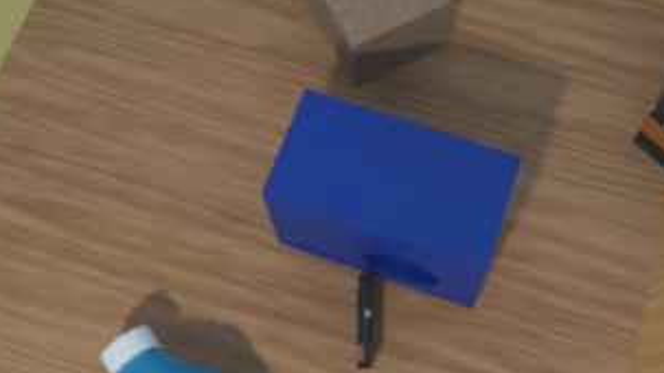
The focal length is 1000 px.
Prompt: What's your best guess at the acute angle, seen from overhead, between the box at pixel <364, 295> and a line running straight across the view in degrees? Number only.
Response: 89

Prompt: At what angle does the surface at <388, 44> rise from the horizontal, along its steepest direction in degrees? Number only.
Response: 90

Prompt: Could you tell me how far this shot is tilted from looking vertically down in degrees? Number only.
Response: 19

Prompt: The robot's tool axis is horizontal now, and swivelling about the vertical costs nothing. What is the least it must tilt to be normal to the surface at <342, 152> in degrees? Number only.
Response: 90

